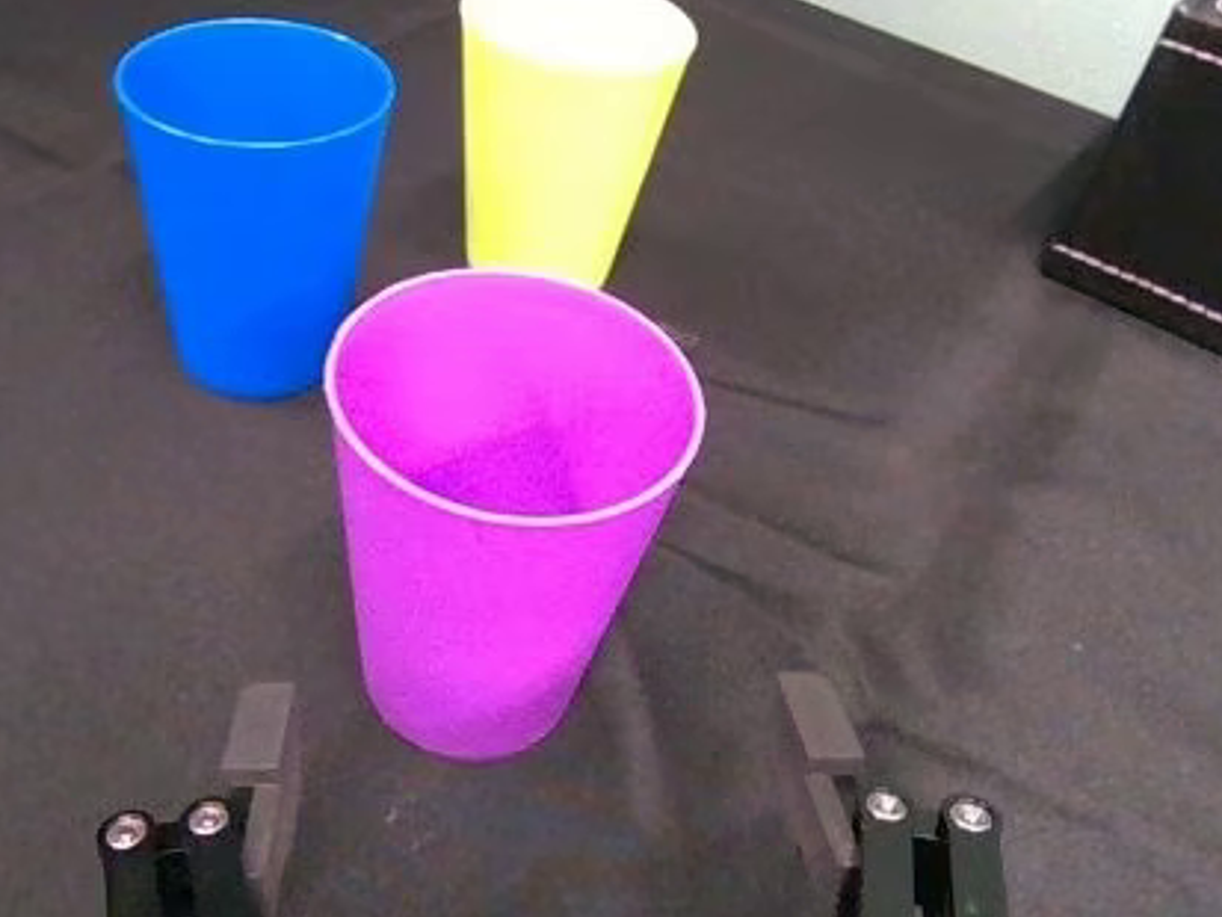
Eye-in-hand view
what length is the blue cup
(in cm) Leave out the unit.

9.4

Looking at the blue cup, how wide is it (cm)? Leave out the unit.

5.4

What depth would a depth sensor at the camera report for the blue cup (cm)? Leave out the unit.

25.4

